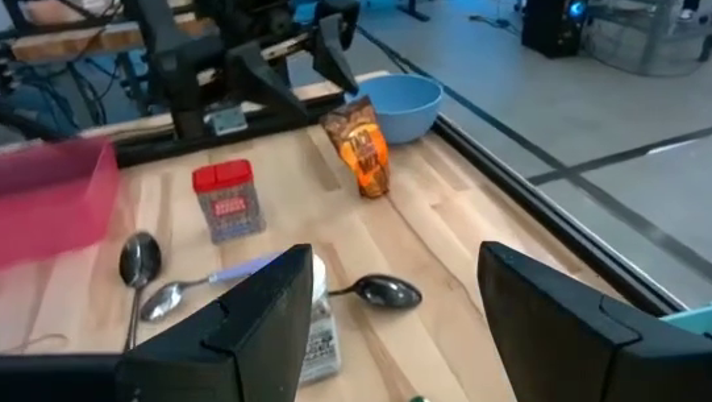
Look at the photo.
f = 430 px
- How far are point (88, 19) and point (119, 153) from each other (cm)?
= 115.2
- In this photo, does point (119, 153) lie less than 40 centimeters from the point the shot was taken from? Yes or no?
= no
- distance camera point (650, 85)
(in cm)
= 279.9
